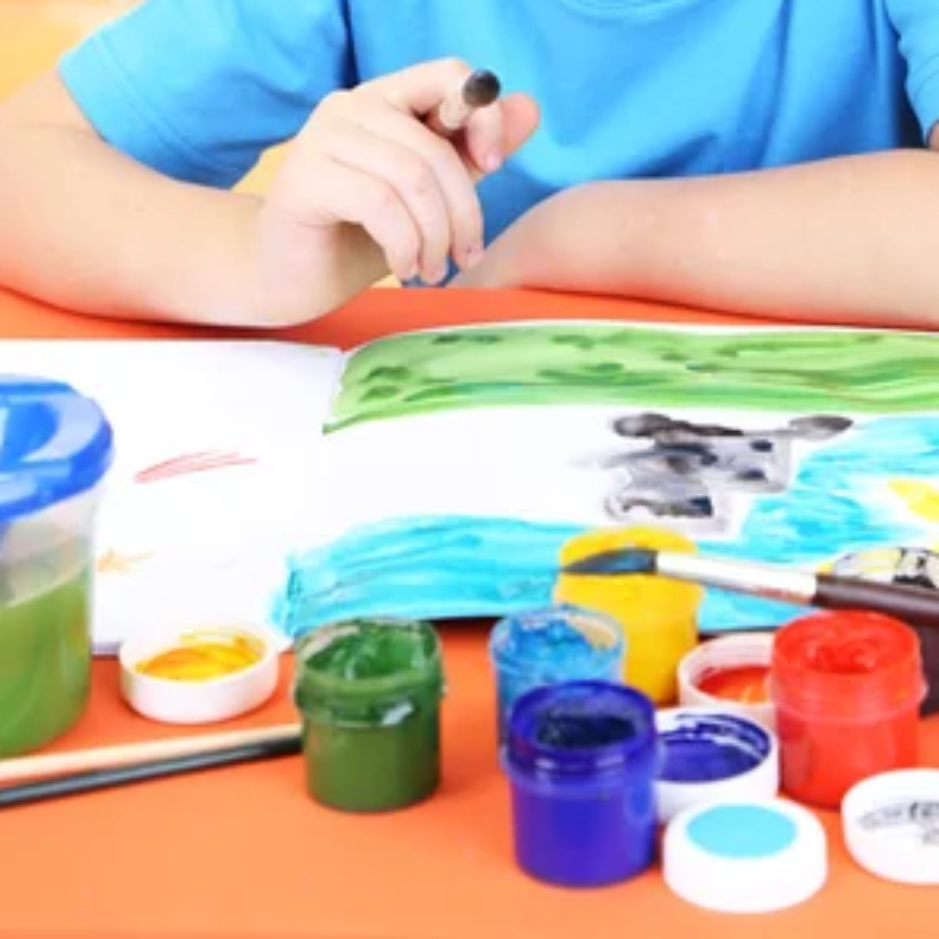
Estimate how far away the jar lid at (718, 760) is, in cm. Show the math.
Edges: (658, 772), (779, 772)
True span ~ 2.6 cm
Apparent span = 779 - 658 = 121 px
Focal length ~ 4080 px
Depth = focal length * true span / apparent span = 4080 * 2.6 / 121 = 87.7 cm
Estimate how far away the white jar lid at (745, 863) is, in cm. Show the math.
Edges: (661, 856), (828, 856)
True span ~ 3.4 cm
Apparent span = 828 - 661 = 167 px
Depth = focal length * true span / apparent span = 4080 * 3.4 / 167 = 83.1 cm
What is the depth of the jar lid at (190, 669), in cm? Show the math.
Edges: (119, 685), (280, 662)
True span ~ 3.7 cm
Apparent span = sqrt((280 - 119)**2 + (685 - 662)**2) = 163 px
Depth = focal length * true span / apparent span = 4080 * 3.7 / 163 = 92.6 cm
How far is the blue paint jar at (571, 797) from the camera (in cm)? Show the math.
Edges: (580, 681), (580, 888)
True span ~ 4.2 cm
Apparent span = 888 - 681 = 207 px
Depth = focal length * true span / apparent span = 4080 * 4.2 / 207 = 82.8 cm
